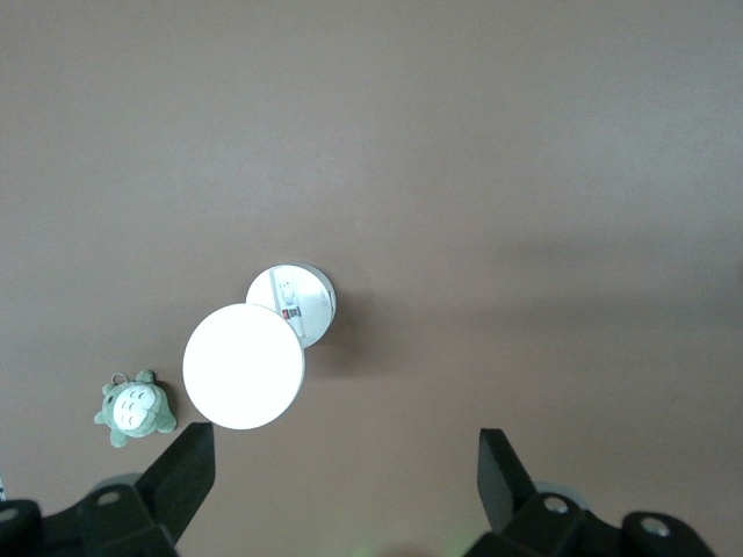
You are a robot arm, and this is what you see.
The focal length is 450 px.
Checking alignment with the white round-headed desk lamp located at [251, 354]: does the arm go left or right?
left

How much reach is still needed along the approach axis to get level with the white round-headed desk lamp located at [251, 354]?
~25.9cm

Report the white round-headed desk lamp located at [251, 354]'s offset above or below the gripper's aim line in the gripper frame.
2.8cm down

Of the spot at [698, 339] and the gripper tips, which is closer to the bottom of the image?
the gripper tips

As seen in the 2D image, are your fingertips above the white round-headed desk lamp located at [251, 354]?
no

